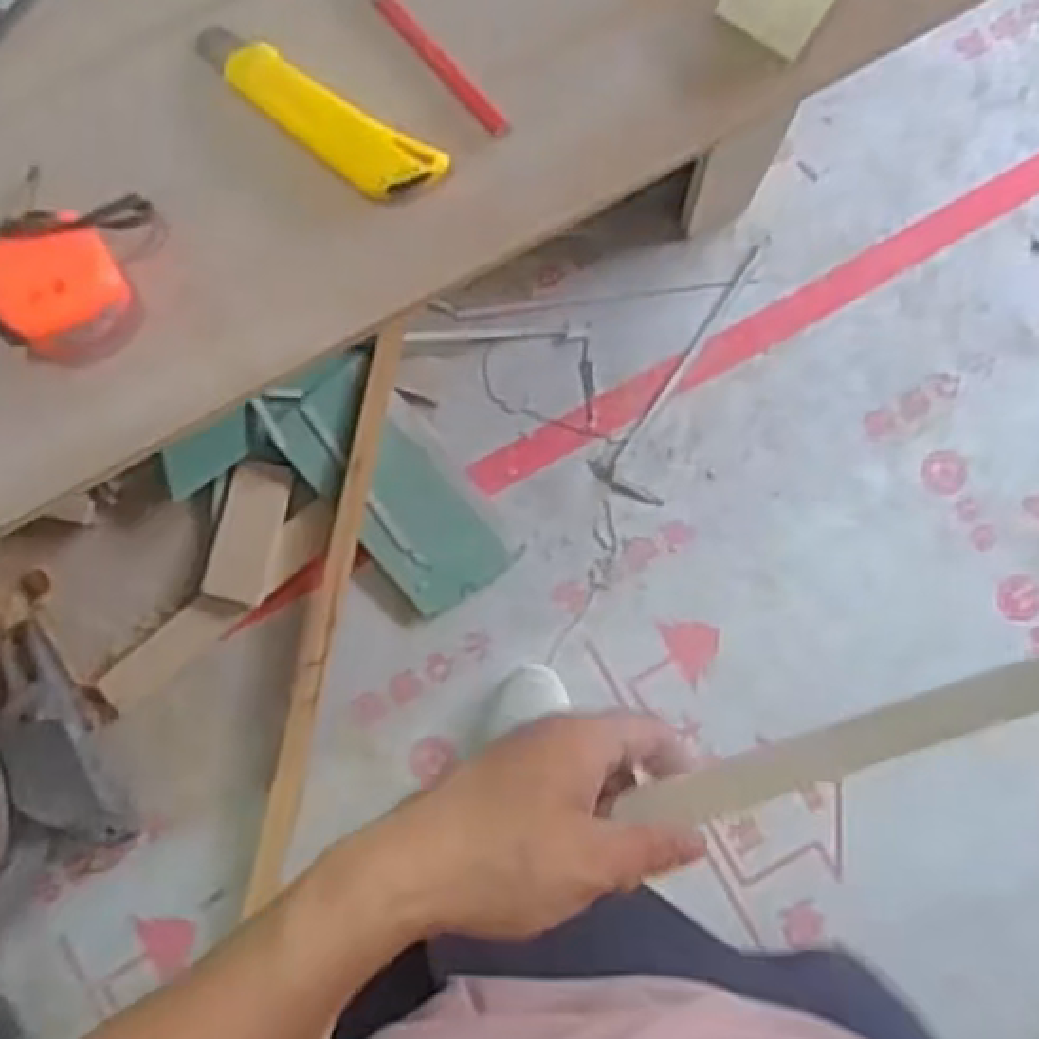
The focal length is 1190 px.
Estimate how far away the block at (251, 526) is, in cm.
140.8
